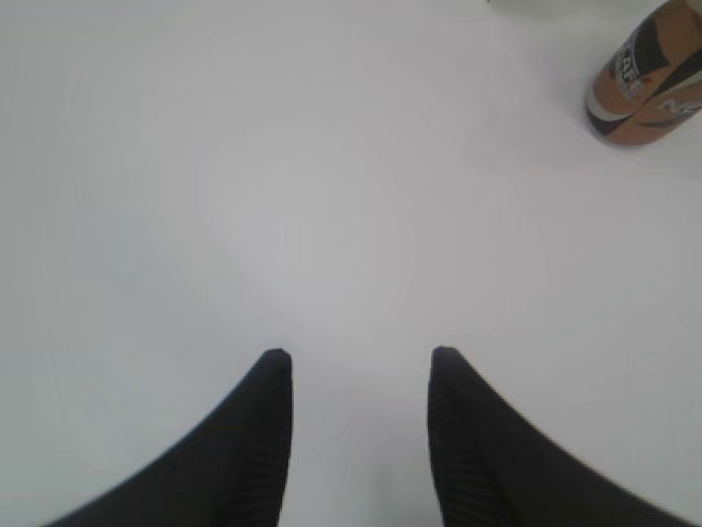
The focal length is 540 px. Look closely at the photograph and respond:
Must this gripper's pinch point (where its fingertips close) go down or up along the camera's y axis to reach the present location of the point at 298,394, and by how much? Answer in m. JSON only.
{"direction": "down", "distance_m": 0.058}

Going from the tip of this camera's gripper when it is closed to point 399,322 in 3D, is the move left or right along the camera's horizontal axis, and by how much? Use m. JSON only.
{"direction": "right", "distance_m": 0.027}

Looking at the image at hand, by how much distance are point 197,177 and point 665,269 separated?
0.30 metres

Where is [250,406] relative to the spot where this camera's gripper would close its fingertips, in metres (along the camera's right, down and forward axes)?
(-0.019, -0.005, -0.029)

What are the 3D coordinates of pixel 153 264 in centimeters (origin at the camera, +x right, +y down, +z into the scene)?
(-12.5, 1.2, 34.1)

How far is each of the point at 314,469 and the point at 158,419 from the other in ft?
0.32

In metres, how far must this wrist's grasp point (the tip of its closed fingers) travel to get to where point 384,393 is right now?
0.21

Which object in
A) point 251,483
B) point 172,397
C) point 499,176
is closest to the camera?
point 251,483

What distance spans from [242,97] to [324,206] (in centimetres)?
9.3

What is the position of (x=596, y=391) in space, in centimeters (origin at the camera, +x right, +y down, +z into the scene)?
(14.6, 8.8, 32.6)

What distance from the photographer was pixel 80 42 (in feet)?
1.21

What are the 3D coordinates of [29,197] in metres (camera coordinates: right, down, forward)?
(-0.208, -0.031, 0.350)

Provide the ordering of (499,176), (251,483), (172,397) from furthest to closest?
(499,176)
(172,397)
(251,483)

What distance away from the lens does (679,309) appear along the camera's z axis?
335 millimetres

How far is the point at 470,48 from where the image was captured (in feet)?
1.20

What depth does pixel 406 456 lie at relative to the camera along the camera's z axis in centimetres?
31.9

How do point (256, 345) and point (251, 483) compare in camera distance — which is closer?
point (251, 483)

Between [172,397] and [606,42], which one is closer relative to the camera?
[172,397]

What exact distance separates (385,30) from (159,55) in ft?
0.51

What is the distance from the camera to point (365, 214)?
345 mm

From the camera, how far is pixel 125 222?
346mm

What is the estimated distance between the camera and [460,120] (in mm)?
357

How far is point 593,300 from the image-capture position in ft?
1.10

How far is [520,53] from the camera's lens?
36.5 cm

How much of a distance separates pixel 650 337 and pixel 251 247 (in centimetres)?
25.2

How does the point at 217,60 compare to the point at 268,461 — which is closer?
the point at 268,461

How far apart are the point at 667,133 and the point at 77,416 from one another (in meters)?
0.40
